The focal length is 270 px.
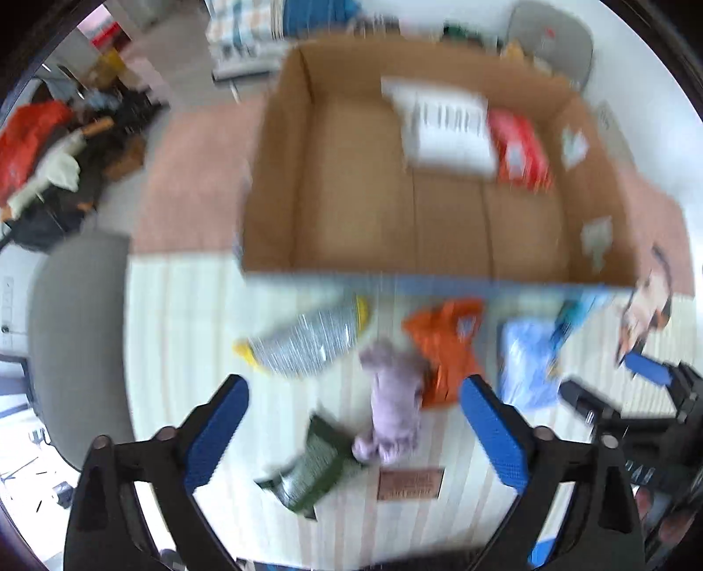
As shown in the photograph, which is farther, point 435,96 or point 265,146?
point 435,96

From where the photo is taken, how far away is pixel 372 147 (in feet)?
0.879

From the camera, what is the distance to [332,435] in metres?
0.237

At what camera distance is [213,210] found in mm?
277

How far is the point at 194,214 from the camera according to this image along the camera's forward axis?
27.8cm

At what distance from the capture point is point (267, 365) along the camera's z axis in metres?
0.257

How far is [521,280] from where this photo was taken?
0.250m

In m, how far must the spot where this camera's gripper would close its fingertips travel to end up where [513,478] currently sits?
0.091

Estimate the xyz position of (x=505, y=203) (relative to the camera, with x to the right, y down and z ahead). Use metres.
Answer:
(0.174, -0.109, 0.261)

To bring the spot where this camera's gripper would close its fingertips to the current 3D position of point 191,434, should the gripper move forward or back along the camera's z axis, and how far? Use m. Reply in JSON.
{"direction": "back", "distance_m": 0.068}

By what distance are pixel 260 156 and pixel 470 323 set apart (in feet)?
0.750

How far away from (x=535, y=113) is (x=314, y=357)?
15.93 inches

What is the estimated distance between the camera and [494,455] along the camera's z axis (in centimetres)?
7.2

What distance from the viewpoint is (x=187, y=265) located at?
0.896ft

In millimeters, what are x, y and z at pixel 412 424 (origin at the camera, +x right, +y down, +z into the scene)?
(55, 120, 231)

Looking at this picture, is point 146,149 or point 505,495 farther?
point 146,149

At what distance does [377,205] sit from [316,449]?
24.6cm

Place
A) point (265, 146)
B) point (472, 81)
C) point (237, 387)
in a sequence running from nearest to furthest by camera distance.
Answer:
point (237, 387)
point (265, 146)
point (472, 81)

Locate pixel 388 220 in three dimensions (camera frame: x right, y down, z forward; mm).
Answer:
(34, -77, 260)

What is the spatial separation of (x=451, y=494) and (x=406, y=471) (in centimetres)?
7.6

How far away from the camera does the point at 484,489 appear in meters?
0.246

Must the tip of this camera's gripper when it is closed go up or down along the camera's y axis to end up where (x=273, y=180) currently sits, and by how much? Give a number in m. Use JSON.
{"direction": "up", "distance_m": 0.126}

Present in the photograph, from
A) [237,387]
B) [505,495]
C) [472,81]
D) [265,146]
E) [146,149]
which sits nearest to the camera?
[237,387]

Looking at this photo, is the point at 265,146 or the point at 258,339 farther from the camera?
the point at 258,339

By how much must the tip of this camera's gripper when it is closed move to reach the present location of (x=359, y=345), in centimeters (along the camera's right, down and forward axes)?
(0.6, 1.2, 13.1)

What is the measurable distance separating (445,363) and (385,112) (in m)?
0.291

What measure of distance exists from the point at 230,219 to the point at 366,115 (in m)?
0.203
